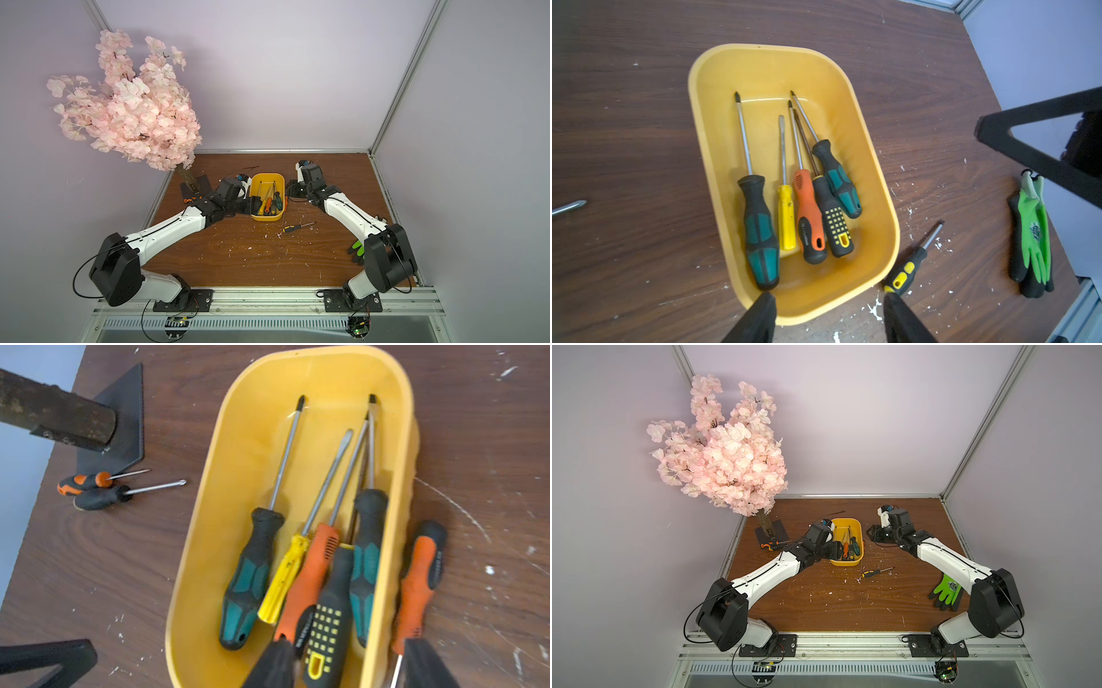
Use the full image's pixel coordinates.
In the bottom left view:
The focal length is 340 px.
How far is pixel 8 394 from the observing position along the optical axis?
16.33 inches

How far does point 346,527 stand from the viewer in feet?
0.899

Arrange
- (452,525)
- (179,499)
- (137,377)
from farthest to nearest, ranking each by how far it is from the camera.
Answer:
1. (137,377)
2. (179,499)
3. (452,525)

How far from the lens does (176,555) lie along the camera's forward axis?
0.400 meters

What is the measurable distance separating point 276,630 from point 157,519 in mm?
231

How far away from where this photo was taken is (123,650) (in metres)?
0.426

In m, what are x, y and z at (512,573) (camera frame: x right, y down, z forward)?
(0.154, 0.035, 0.203)

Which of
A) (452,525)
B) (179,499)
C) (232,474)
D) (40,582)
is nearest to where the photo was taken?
(452,525)

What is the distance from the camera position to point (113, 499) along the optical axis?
46.1 centimetres

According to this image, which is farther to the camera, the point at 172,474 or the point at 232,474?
the point at 172,474

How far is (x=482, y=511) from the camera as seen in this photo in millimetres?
217

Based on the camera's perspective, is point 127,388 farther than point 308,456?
Yes

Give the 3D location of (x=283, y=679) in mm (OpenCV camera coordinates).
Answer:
(3, 35, 86)

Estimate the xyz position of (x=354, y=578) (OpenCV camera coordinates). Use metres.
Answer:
(0.058, 0.040, 0.238)

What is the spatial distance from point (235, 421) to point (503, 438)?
21.6cm

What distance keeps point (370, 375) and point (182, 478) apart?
259 millimetres

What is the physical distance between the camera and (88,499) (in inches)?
18.99

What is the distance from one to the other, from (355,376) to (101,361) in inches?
20.45

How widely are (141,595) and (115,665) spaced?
0.074 m

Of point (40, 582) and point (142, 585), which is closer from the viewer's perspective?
point (142, 585)

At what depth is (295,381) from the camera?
285mm

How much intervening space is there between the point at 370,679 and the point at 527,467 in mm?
163

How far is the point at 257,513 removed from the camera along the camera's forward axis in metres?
0.300
